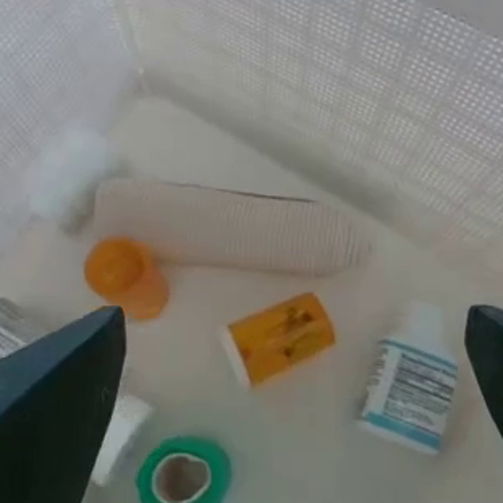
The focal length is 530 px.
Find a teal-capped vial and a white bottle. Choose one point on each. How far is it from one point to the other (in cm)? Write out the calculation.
Teal-capped vial: pixel (178, 479), depth ≈ 31.2 cm
White bottle: pixel (408, 392), depth ≈ 32.2 cm
Gap across the image ≈ 14.8 cm
Depth gap = 32.2 - 31.2 = 1.0 cm
Distance = sqrt(gap across the image^2 + depth gap^2) = sqrt(14.8^2 + 1.0^2) = 14.8 cm
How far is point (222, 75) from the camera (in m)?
0.357
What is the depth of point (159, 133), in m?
0.415
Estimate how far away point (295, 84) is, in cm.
32.2
